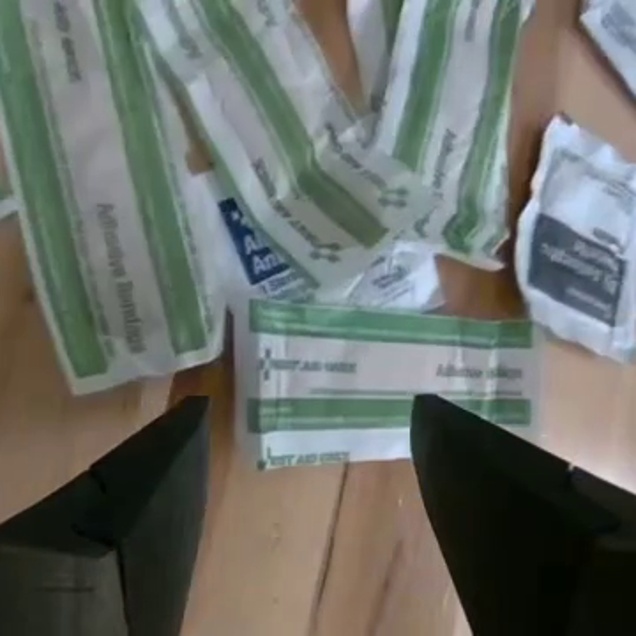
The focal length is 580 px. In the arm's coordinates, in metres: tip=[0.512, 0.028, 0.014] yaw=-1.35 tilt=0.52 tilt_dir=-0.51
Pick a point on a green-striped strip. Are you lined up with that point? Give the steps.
Green-striped strip: pixel (391, 375)
Going straight down, the gripper lands at: (287, 403)
Gap right in the image ≈ 0.027 m
Gap up in the image ≈ 0.004 m
Image right, in the arm's axes = (cos(yaw), sin(yaw)) = (cos(-1.35), sin(-1.35)) = (0.219, -0.976)
Image up, in the arm's axes = (-sin(yaw), cos(yaw)) = (0.976, 0.219)
Move = gap right · image right + gap up · image up = 0.027 · (0.219, -0.976) + 0.004 · (0.976, 0.219) = (0.010, -0.025) m
New position = tip + move = (0.512, 0.028) + (0.010, -0.025) = (0.522, 0.003) m
Distance to move = √(0.010² + (-0.025)²) = 0.027 m
Lined up (within 0.02 m)? 0.027 ≥ 0.02, so no
